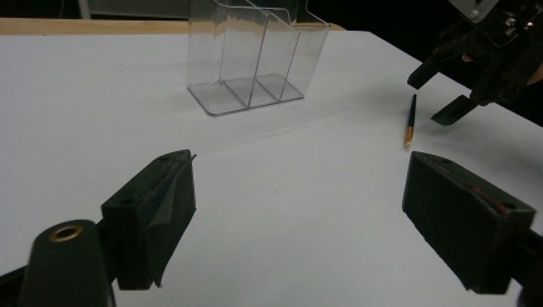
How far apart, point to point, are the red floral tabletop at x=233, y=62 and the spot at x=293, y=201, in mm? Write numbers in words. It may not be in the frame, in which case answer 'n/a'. n/a
